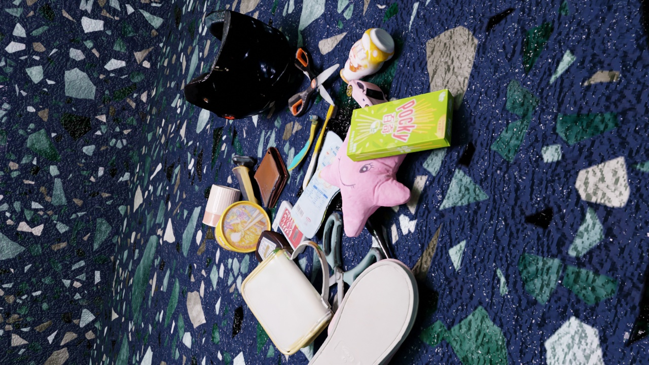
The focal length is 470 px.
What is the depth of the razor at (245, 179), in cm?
118.6
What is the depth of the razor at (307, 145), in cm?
98.8
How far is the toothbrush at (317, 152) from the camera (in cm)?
94.6
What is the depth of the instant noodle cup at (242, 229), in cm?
110.1
